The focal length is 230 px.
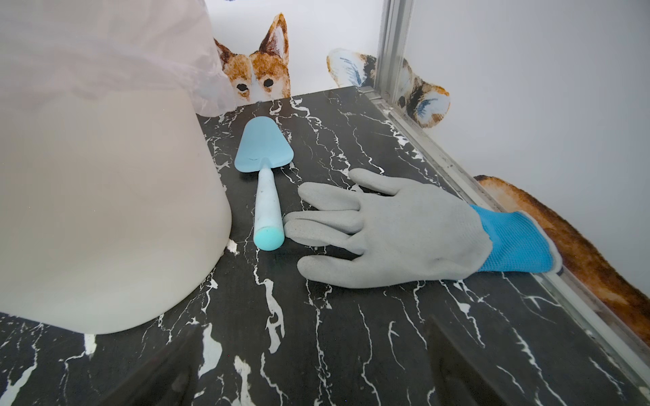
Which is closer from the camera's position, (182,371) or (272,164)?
(182,371)

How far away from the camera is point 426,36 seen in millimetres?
343

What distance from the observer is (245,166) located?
276 millimetres

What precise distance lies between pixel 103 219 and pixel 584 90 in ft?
1.167

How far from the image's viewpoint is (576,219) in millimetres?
213

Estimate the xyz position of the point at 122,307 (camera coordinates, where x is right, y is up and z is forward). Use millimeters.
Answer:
(-130, -64, 153)

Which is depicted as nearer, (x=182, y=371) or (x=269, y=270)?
(x=182, y=371)

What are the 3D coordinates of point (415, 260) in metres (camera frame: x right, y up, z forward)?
(0.077, -0.039, 0.174)

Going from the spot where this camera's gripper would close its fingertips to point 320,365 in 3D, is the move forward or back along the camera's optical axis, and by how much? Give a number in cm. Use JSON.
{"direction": "forward", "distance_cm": 5.3}

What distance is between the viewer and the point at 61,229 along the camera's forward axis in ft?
0.340

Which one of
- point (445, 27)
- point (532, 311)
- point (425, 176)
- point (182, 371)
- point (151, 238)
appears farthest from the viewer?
point (445, 27)

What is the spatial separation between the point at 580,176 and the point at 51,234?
0.374 m

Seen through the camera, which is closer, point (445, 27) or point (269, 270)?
point (269, 270)

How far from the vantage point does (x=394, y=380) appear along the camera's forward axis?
0.142 m

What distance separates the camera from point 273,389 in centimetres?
14.2

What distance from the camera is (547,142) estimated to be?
0.224 m

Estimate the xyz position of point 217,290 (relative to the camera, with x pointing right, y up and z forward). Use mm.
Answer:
(-80, -64, 185)

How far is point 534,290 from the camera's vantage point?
0.568ft

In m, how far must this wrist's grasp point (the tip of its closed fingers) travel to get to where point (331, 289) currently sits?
0.086

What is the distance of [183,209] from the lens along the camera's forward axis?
150mm

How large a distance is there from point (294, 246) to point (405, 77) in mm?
368

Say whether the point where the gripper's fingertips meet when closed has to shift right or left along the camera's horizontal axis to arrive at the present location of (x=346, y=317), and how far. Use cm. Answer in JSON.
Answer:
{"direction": "right", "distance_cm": 2.2}

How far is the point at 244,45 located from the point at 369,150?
0.270 metres

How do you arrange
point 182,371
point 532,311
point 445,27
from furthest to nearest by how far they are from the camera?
point 445,27
point 532,311
point 182,371

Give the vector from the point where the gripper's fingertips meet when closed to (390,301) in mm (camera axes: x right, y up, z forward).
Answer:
(56, -17, 77)

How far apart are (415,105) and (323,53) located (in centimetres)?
18.5
